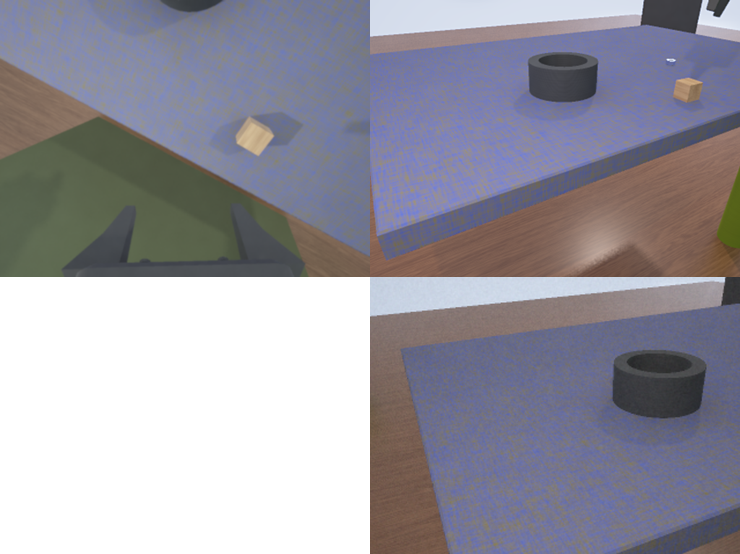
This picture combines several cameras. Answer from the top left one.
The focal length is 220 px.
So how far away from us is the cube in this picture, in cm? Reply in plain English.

From the look of it, the cube is 22.7 cm from the camera.

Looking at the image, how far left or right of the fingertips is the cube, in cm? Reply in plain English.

To be in line with the cube, the fingertips should slide 7.3 cm right.

